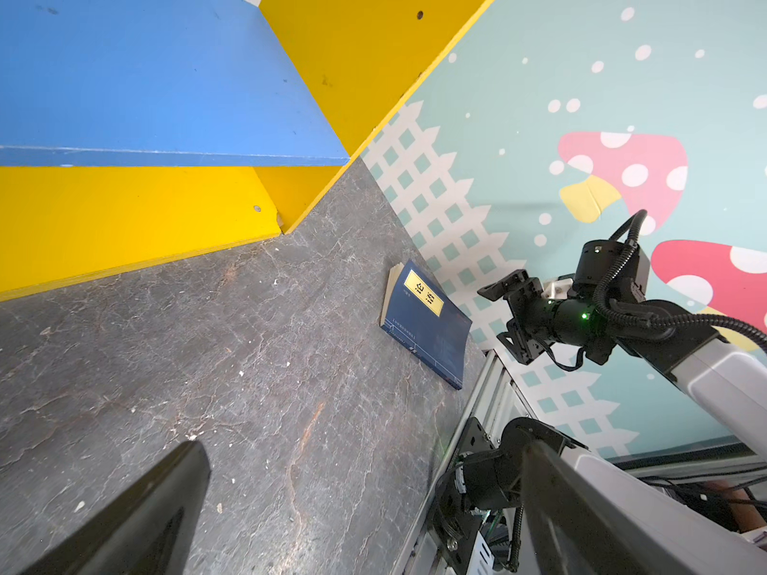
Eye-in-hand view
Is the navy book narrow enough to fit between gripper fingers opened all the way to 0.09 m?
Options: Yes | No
No
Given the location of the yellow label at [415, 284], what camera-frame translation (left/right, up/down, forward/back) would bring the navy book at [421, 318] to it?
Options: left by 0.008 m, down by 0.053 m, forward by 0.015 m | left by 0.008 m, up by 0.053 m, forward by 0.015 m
left by 0.008 m, up by 0.053 m, forward by 0.015 m
